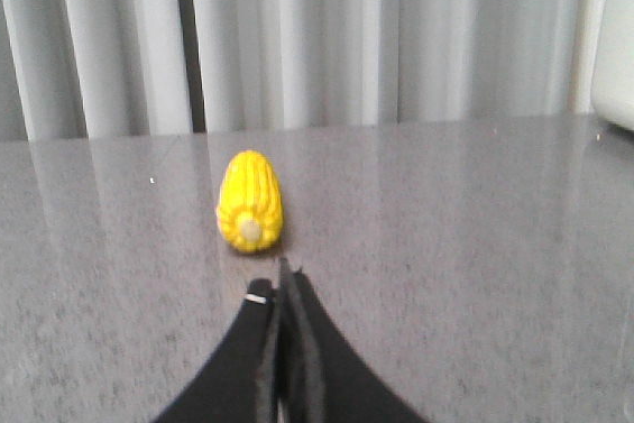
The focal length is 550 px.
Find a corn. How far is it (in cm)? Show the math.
Location: (250, 199)
Edge pixels: (218, 201), (282, 201)
Size in the image = 282 - 218 = 64 px
Physical size: about 4.9 cm
Depth = focal length * physical size / size in the image = 550 * 4.9 / 64 = 42.1 cm
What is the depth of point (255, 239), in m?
0.398
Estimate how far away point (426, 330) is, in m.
0.312
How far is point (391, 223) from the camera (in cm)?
45.5
